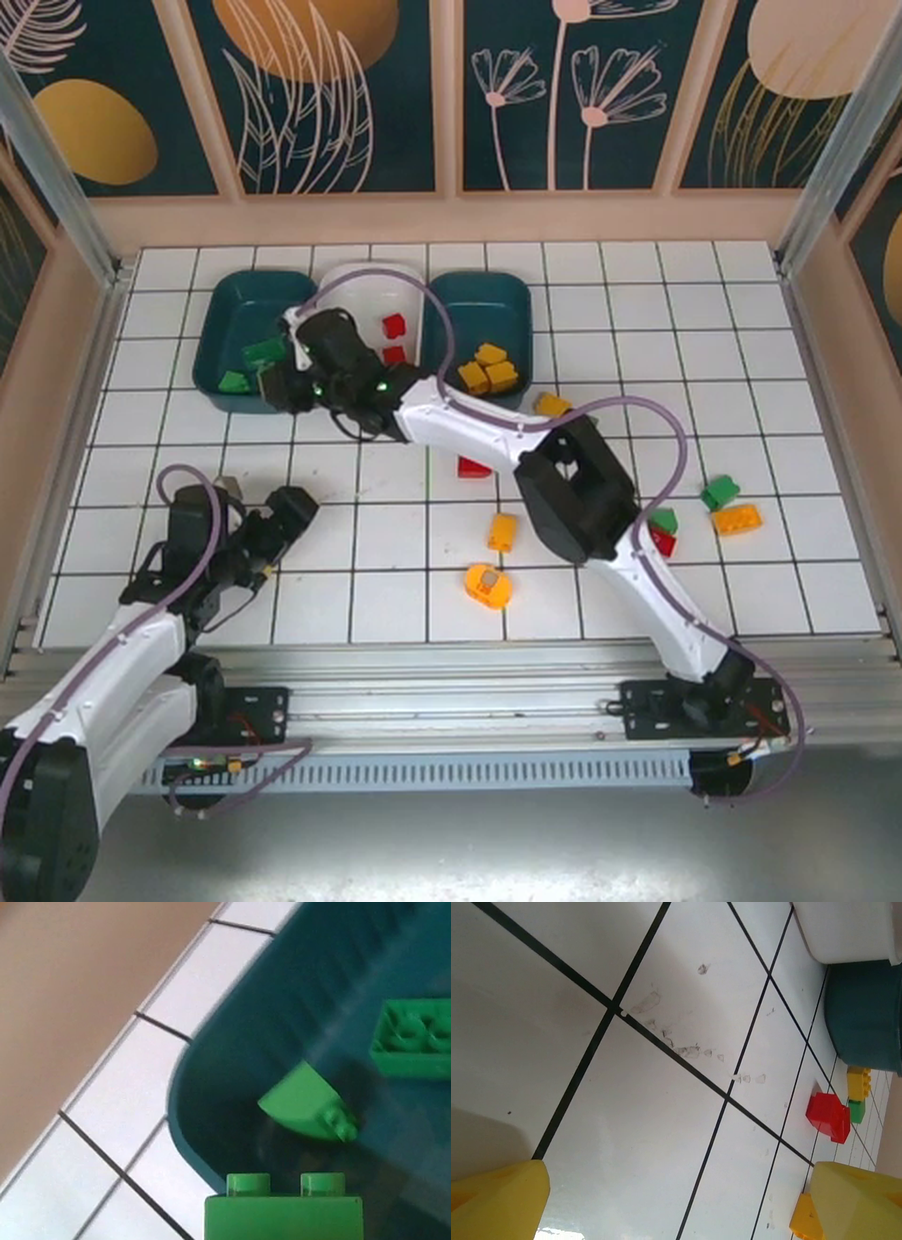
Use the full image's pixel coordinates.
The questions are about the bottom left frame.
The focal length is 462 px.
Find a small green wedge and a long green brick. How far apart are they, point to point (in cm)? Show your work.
Small green wedge: at (304, 1104), depth ~ 21.4 cm
Long green brick: at (450, 1040), depth ~ 20.3 cm
Difference across the image ~ 7.0 cm
Depth difference = 21.4 - 20.3 = 1.1 cm
Straight-line distance = sqrt(difference across the image**2 + depth difference**2) = sqrt(7.0**2 + 1.1**2) = 7.1 cm
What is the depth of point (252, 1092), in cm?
24.5
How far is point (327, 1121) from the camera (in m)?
0.21
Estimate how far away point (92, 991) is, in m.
0.41
